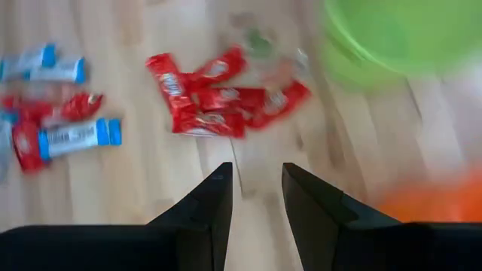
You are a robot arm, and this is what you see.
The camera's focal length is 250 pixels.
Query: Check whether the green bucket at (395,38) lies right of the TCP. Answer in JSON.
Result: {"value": true}
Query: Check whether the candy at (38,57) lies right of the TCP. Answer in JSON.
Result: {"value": false}
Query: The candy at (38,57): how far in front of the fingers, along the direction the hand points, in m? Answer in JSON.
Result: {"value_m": 0.246}
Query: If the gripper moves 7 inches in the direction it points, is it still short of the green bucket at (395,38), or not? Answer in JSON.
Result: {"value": true}
